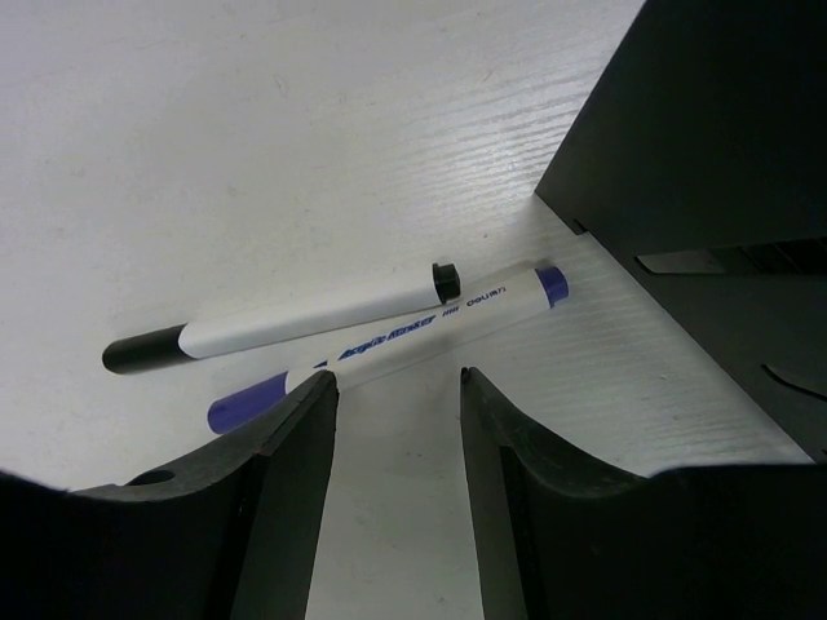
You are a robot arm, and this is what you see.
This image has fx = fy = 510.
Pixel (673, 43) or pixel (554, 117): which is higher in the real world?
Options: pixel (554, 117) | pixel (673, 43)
pixel (673, 43)
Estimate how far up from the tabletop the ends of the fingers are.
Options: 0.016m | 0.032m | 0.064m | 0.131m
0.016m
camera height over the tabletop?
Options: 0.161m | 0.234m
0.161m
